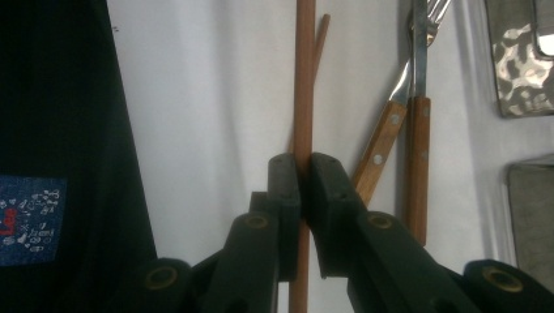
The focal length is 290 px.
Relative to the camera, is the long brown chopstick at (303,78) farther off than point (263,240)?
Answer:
Yes.
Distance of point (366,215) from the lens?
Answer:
7.2 centimeters.
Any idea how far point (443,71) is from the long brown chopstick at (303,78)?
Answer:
Around 15.4 centimeters.
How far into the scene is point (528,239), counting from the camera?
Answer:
About 19.6 centimeters.
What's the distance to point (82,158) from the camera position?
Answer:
Around 17.4 centimeters.
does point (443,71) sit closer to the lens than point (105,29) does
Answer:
No.
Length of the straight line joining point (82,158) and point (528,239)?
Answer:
roughly 30.0 centimeters
